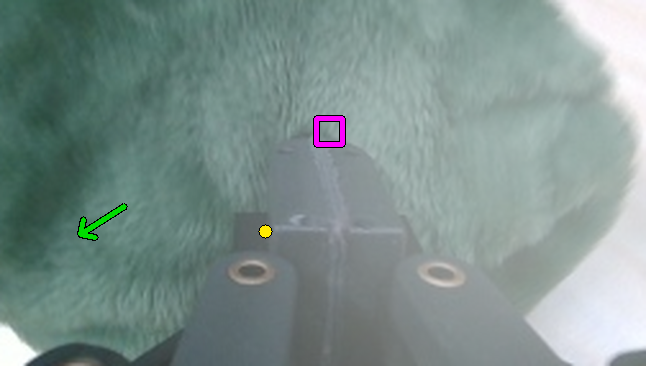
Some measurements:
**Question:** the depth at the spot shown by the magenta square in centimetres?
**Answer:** It's roughly 10.0 cm from the lens.

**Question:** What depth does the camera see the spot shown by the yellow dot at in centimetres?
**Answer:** 8.7 cm, roughly.

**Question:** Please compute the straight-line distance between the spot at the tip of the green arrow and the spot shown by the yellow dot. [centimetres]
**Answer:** Best guess: 3.3 cm.

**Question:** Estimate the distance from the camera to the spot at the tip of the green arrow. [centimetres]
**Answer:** About 9.3 cm.

